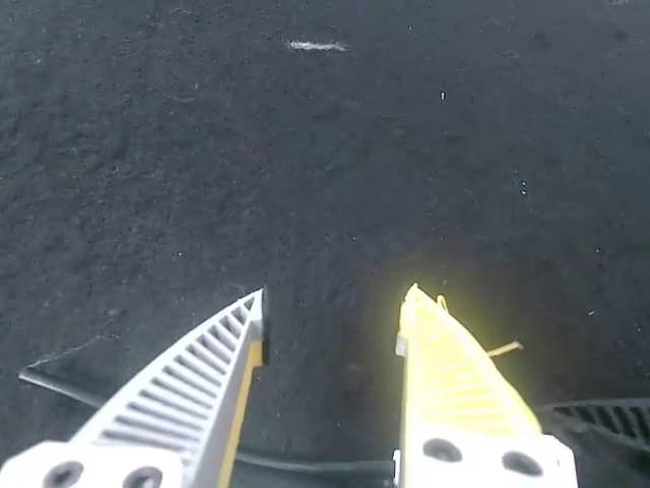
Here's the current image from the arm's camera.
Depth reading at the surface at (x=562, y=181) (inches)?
About 9.2in
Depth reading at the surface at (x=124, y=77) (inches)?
About 10.3in
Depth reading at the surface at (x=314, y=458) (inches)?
About 6.5in
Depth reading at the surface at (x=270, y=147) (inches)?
About 9.4in
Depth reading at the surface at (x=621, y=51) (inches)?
About 11.5in
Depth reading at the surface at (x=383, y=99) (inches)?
About 10.3in
